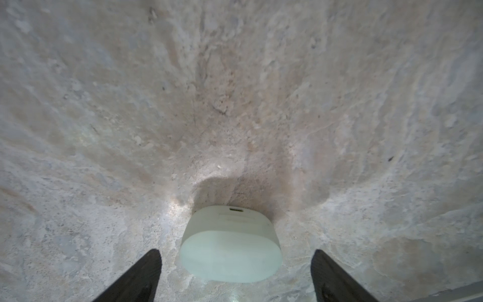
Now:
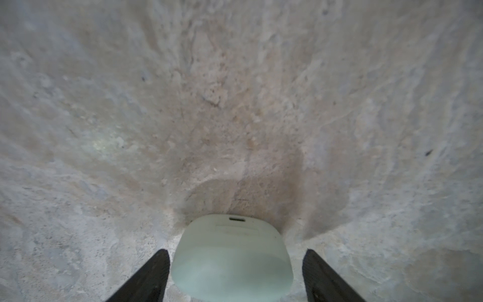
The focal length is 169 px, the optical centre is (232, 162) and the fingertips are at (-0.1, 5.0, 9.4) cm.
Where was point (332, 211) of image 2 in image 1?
[315, 204]
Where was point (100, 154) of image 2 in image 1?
[118, 150]
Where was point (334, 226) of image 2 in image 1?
[316, 217]
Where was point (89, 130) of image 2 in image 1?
[111, 129]
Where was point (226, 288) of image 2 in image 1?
[226, 268]
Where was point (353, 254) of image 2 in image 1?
[331, 242]
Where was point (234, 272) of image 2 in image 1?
[233, 255]
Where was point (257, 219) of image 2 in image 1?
[253, 210]
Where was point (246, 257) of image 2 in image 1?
[244, 240]
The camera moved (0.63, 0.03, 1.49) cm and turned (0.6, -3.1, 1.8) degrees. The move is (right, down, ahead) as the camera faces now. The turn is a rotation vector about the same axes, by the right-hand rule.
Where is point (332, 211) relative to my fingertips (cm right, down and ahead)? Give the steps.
In image 1: (315, 204)
Lens distortion: small
Corrected for the turn = (315, 204) rotated by (-0.6, 3.1, -1.8) degrees = (328, 204)
Disparity in y = 204 − 211 = -7 px, too small to triangulate
Estimated depth ≈ 9.4 cm
Right of the camera ≈ 5.5 cm
Down from the camera ≈ 2.5 cm
From the fingertips = (right, down, depth) − fingertips = (5.5, 2.5, 9.4) − (-0.1, 5.0, 9.4) = (5.6, -2.5, 0.0) cm
Is that point where the fingertips would close? no
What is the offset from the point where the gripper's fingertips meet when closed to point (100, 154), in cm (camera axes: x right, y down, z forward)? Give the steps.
In image 1: (118, 150)
Lens distortion: small
Corrected for the turn = (118, 150) rotated by (-0.6, 3.1, -1.8) degrees = (131, 155)
Disparity in x = 131 − 100 = 31 px
Pixels from centre = 131 − 232 = -101 px
Depth = (focal length × move right − pixels from centre × move ahead) ÷ disparity = (169 × 0.63 − (-101) × 1.49) ÷ 31 = (106.47 − (-150.49)) ÷ 31 = 256.96 ÷ 31 = 8.3 cm
Right of the camera = (x − centre x) × depth ÷ focal length = (100 − 232) × 8.3 ÷ 169 = -6.5 cm
Down from the camera = (y − centre y) × depth ÷ focal length = (154 − 162) × 8.3 ÷ 169 = -0.4 cm
From the fingertips = (right, down, depth) − fingertips = (-6.5, -0.4, 8.3) − (-0.1, 5.0, 9.4) = (-6.4, -5.4, -1.1) cm
Is that point where the fingertips would close? no
